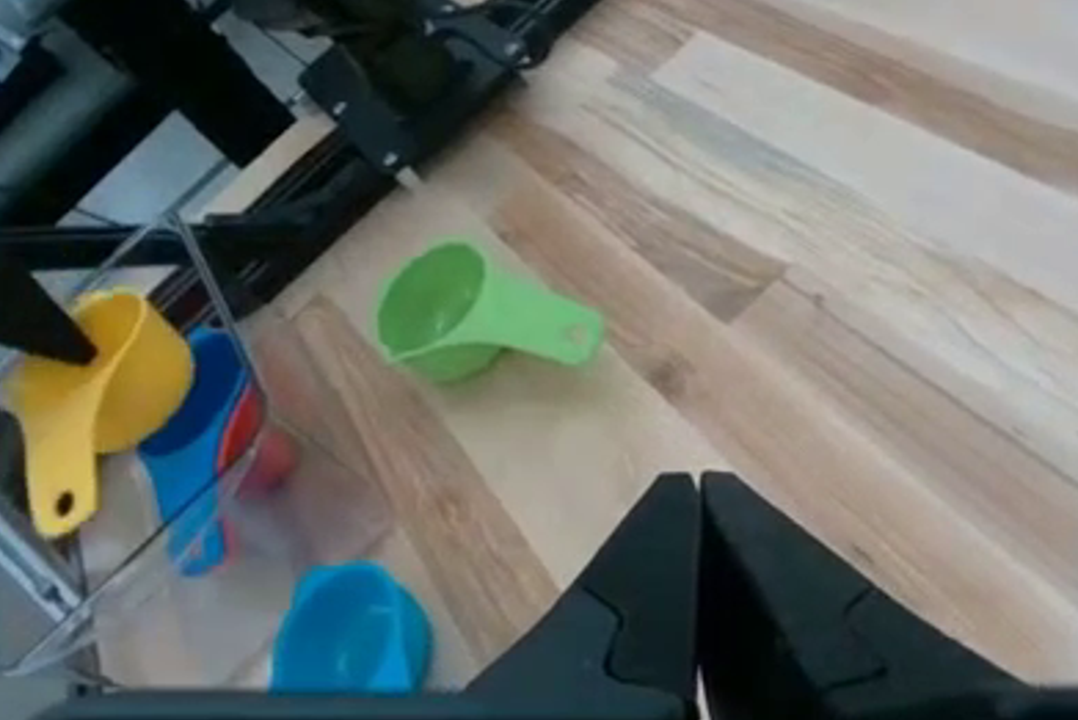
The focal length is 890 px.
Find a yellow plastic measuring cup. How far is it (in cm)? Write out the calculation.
Location: (97, 406)
Opposite edges: (27, 474), (156, 312)
Size in the image = √((156 - 27)² + (474 - 312)²) = 207 px
Real size ≈ 9.2 cm
Distance = focal length · real size / size in the image = 890 · 9.2 / 207 = 39.6 cm
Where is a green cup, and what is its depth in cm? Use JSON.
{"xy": [483, 324], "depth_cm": 42.4}
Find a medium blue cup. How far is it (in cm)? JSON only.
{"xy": [357, 633], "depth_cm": 39.4}
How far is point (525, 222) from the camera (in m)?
0.52
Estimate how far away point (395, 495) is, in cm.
44.9
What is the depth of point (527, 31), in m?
0.59
